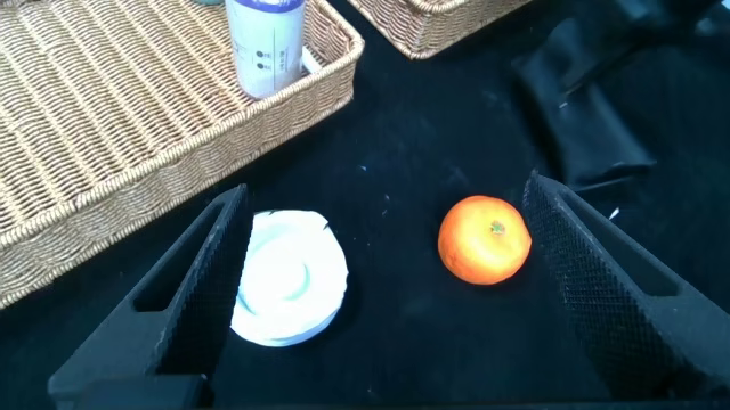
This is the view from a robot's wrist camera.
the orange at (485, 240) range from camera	11.5 in
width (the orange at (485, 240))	2.8 in
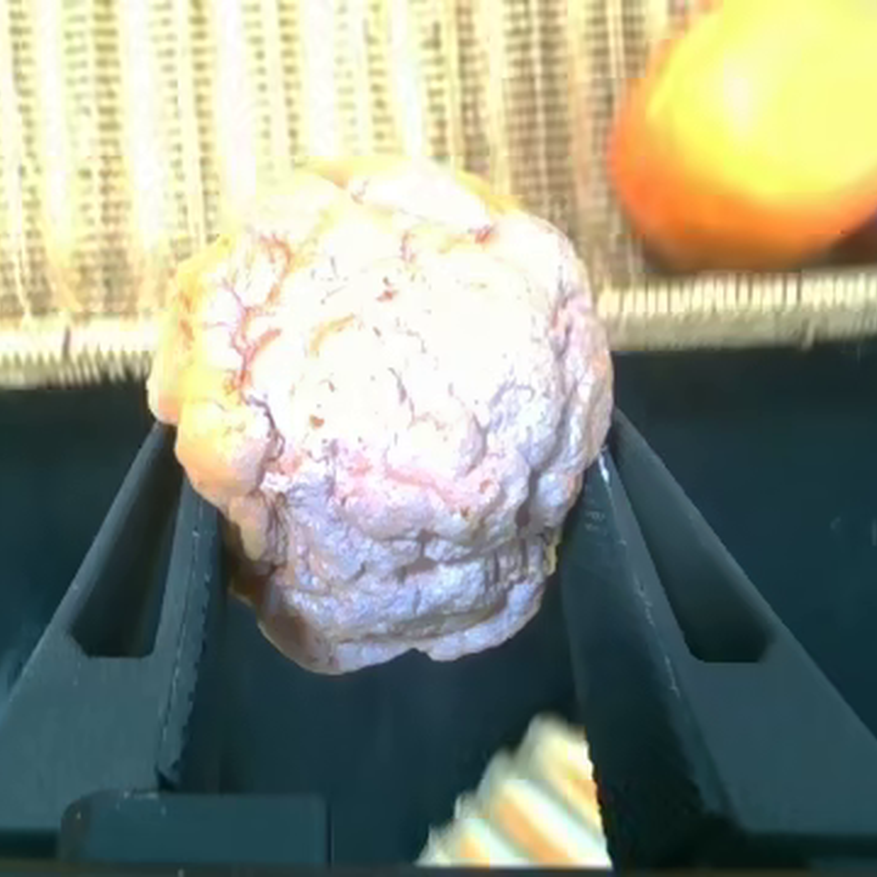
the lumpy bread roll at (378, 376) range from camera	3.0 in
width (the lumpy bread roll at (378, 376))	1.9 in
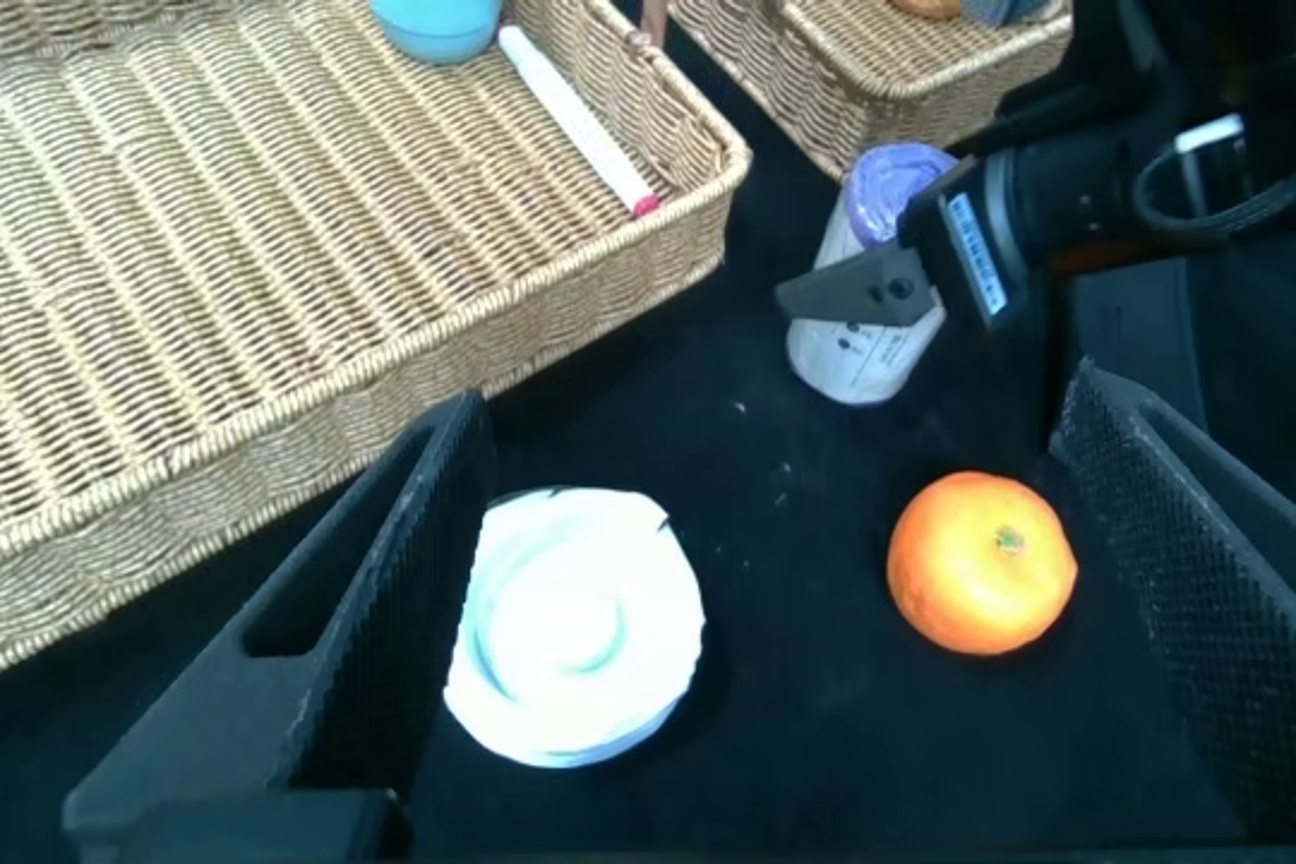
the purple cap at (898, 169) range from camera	12.1 in
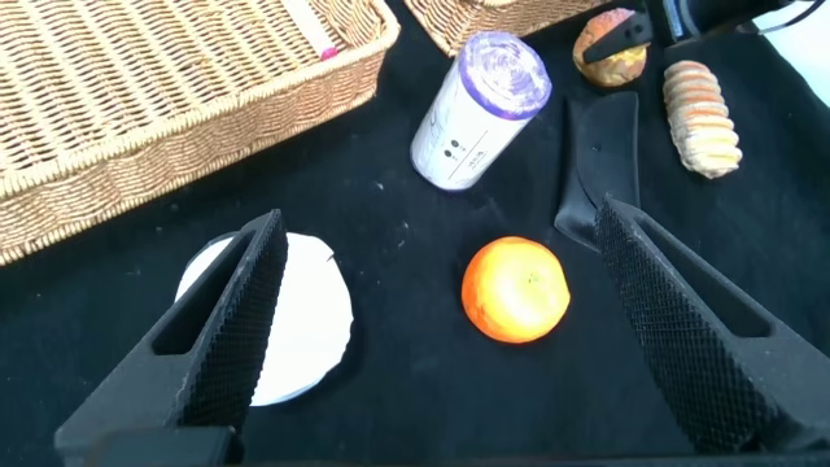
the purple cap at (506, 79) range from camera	10.1 in
